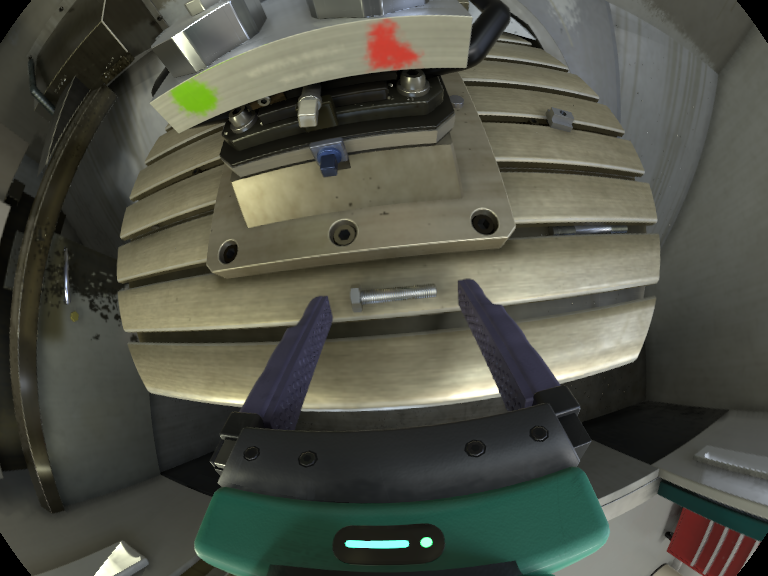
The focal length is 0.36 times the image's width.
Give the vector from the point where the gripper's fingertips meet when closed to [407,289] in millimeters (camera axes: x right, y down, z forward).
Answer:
(10, -6, 13)

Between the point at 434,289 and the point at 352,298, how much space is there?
54 mm

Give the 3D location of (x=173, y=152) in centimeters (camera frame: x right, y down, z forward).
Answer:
(-30.2, -19.4, 27.8)

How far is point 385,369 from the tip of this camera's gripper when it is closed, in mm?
50

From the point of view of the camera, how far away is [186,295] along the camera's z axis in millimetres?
210

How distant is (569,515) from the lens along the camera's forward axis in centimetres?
2.8

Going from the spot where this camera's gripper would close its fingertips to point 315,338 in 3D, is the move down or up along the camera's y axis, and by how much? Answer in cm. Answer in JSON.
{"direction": "down", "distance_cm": 1.8}

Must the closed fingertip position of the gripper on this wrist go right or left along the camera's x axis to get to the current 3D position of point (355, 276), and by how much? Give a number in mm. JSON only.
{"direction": "left", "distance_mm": 27}

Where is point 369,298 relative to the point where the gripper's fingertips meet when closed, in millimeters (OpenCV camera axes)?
(-15, 0, 13)

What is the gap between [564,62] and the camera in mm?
260

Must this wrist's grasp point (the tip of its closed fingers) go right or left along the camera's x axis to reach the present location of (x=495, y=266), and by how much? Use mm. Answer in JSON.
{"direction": "right", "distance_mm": 76}

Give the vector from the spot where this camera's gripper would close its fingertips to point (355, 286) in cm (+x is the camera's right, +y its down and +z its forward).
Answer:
(-2.5, -0.8, 1.3)

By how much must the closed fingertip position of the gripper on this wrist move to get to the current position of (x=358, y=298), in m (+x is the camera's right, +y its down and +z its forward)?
(-0.022, -0.001, 0.008)

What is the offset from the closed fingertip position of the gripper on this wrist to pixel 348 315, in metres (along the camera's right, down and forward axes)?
(-0.031, 0.012, 0.024)

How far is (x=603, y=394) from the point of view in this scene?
0.651 meters

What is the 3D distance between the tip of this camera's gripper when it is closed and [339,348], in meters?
0.054

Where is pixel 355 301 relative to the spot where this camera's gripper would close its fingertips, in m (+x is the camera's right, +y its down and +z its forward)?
(-0.024, 0.001, 0.008)

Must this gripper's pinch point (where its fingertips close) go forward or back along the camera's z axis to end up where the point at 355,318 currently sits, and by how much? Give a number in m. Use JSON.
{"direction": "forward", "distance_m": 0.024}
